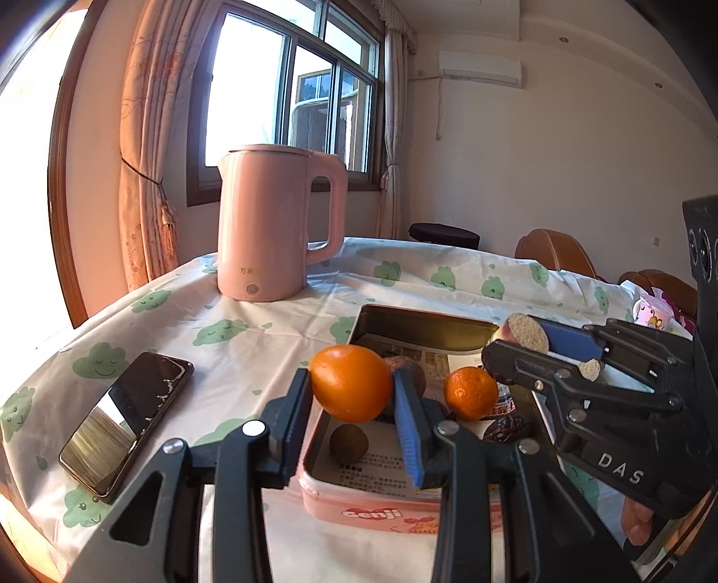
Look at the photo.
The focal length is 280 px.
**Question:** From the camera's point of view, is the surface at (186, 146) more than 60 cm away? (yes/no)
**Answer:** yes

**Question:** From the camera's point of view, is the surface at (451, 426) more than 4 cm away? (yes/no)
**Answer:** yes

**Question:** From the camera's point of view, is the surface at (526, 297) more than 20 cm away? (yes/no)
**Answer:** yes

